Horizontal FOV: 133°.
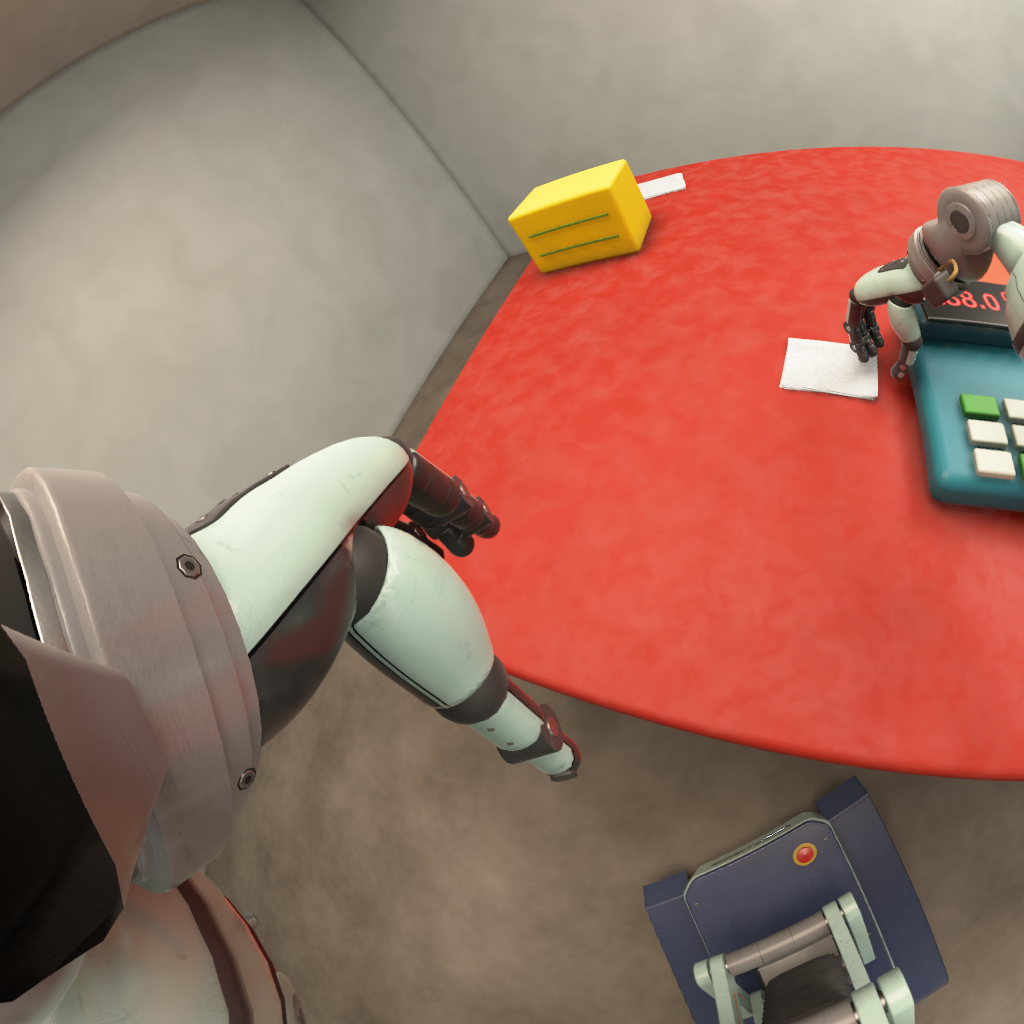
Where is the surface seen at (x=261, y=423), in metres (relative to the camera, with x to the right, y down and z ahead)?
(-1.176, -0.415, 1.806)

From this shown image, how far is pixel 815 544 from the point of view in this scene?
0.34 m

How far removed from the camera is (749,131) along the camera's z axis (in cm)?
149.8

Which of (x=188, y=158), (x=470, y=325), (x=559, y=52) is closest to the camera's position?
(x=188, y=158)

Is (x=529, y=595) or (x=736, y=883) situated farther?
(x=736, y=883)

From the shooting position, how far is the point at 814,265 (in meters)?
0.50

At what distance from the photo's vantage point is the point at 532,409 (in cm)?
64.9

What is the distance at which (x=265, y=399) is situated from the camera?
71.11 inches

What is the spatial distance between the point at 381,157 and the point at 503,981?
3.84 metres

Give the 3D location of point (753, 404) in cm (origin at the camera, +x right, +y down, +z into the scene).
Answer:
(28.2, -12.5, 44.9)

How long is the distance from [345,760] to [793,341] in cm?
180.6

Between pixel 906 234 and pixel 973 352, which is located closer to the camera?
pixel 973 352

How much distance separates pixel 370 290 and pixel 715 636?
2478mm

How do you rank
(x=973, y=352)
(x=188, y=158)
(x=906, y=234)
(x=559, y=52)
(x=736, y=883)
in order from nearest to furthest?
(x=973, y=352), (x=906, y=234), (x=736, y=883), (x=188, y=158), (x=559, y=52)

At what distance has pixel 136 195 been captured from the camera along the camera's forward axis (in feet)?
3.48

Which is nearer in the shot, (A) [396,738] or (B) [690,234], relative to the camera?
(B) [690,234]

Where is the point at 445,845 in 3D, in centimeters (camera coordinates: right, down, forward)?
(-20.2, 101.1, 105.6)

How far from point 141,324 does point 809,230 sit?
2231 mm

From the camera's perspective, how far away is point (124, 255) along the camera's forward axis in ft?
3.66

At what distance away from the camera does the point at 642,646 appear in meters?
0.39

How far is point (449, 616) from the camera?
0.09 metres

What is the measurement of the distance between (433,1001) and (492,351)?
6.031 ft

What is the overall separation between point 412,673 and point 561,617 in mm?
371
